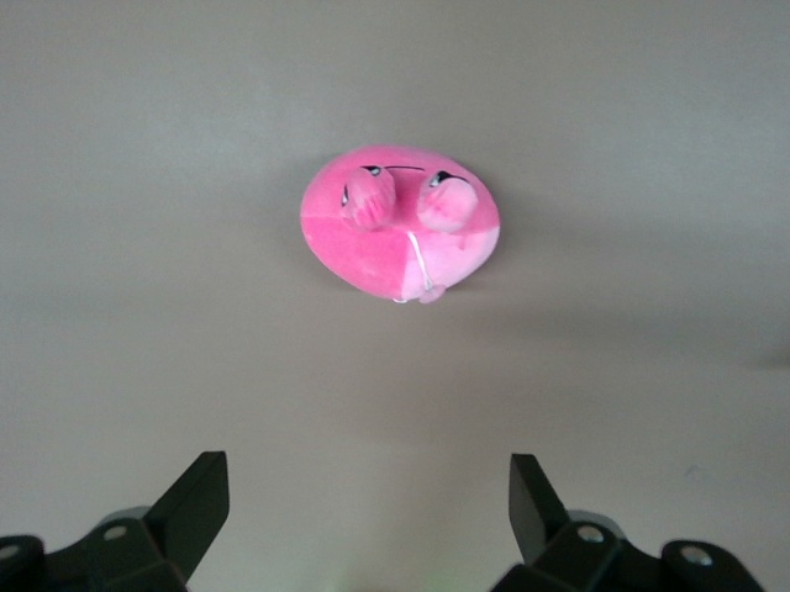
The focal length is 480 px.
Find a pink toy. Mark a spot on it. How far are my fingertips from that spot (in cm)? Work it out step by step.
Where the fingertips would meet: at (368, 482), depth: about 16.4 cm
Pink toy: at (399, 218), depth: about 39.2 cm
Ahead = object depth - fingertip depth = 39.2 - 16.4 = 22.8 cm
Right of the fingertips: about 1.1 cm
Down from the fingertips: about -13.0 cm
Total distance = sqrt(ahead^2 + right^2 + down^2) = sqrt(22.8^2 + 1.1^2 + (-13.0)^2) = 26.3 cm
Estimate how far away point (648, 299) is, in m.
0.55
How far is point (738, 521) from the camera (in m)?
0.61
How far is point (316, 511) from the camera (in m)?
0.64
